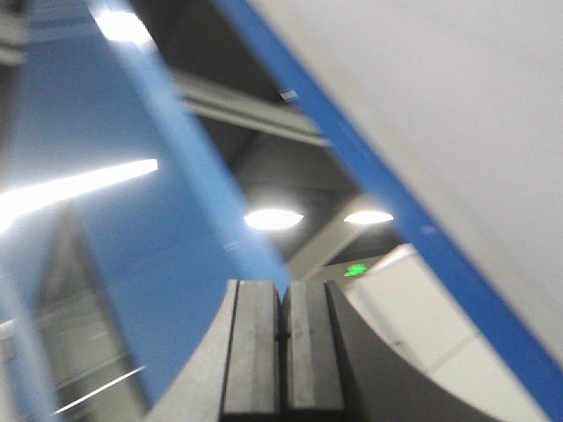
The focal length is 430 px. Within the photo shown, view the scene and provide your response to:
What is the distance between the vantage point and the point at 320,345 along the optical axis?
89mm

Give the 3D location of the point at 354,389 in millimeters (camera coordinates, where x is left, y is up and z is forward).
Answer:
(-12, -32, 73)

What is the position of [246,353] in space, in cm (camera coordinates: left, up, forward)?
(0.7, -3.1, 8.5)

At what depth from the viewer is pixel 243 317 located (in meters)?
0.097

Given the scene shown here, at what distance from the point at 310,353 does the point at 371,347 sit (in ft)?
0.039

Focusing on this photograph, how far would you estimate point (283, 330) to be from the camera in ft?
0.305

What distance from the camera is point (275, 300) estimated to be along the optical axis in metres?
0.104

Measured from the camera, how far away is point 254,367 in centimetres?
8.1

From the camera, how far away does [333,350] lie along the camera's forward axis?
88mm

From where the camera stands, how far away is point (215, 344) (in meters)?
0.089

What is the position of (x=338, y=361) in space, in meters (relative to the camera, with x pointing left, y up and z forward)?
(-0.011, -0.032, 0.085)

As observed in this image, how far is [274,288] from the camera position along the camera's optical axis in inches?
4.20

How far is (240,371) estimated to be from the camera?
8.0 centimetres
